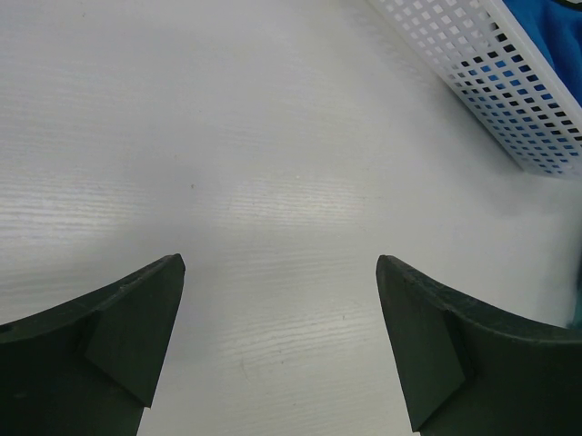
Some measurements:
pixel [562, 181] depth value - 424 mm.
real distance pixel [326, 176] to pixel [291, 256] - 70 mm.
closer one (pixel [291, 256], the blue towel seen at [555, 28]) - Pixel [291, 256].
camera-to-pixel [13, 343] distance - 61 mm.
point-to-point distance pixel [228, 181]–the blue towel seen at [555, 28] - 395 mm.
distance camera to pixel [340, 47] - 296 mm.
